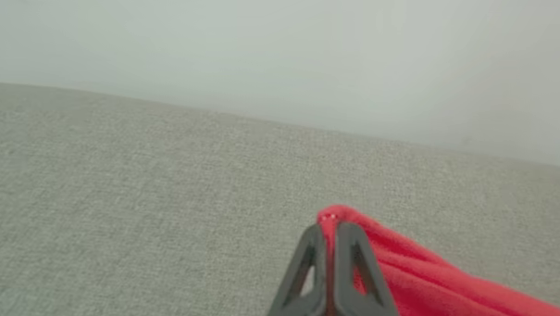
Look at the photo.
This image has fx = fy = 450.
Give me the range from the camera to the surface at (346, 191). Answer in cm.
24.6
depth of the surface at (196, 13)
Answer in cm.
43.2
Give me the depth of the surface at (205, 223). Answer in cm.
21.3
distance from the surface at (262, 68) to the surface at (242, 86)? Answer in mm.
28
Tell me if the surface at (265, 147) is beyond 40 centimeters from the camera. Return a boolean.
false
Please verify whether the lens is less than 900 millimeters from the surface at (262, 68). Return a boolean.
true
